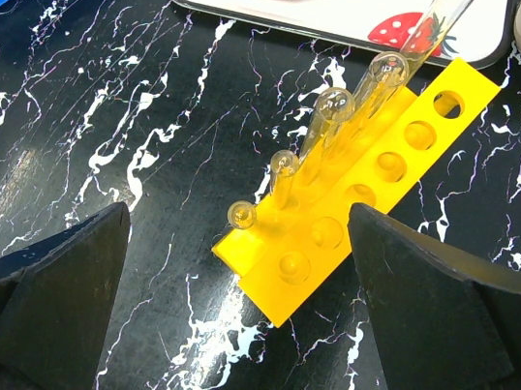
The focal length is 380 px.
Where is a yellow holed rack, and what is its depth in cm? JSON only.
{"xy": [282, 256], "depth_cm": 25.1}
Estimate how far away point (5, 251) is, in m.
0.357
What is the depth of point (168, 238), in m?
0.350
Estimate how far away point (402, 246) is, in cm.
9.8
